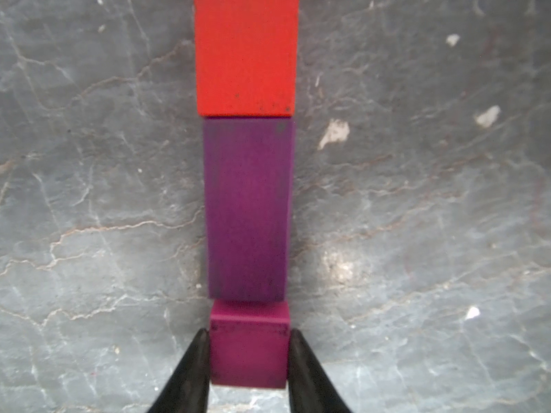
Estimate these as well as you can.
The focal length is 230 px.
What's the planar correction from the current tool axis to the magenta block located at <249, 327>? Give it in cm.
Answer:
left 0.2, up 1.7
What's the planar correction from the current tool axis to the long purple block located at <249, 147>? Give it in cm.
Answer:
left 0.2, up 7.1
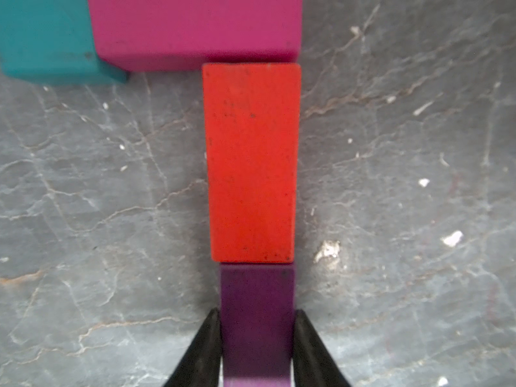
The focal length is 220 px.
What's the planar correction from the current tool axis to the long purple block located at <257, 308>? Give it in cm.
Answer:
left 0.2, up 1.7
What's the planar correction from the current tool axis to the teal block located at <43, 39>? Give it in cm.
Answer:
left 6.5, up 9.7
